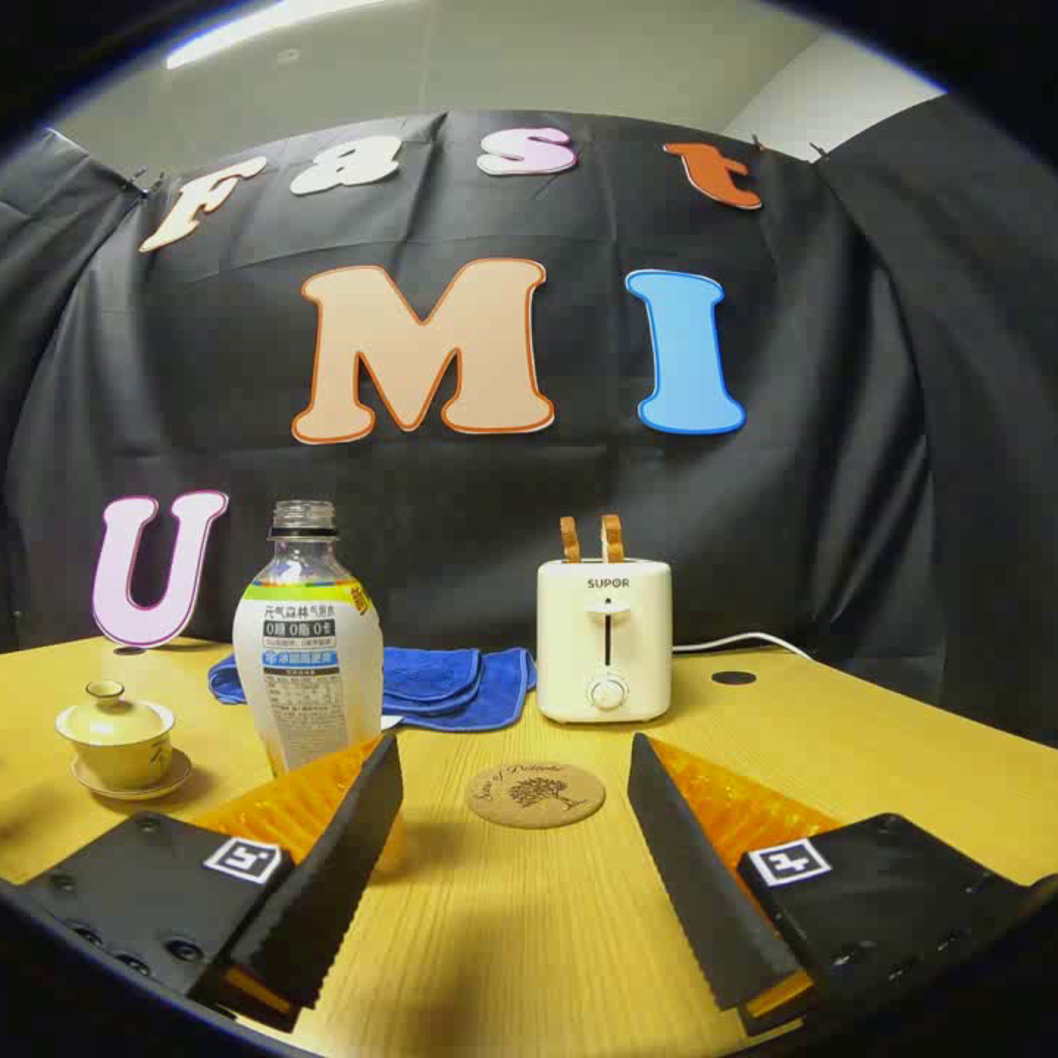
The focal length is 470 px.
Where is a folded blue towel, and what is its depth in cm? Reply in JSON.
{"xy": [437, 684], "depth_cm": 47.9}
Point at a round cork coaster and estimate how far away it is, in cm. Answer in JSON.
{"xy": [537, 794], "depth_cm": 28.1}
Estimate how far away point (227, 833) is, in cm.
7.1
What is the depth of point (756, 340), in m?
0.618
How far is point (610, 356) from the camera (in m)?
0.621
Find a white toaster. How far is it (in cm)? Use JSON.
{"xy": [604, 638], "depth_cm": 40.6}
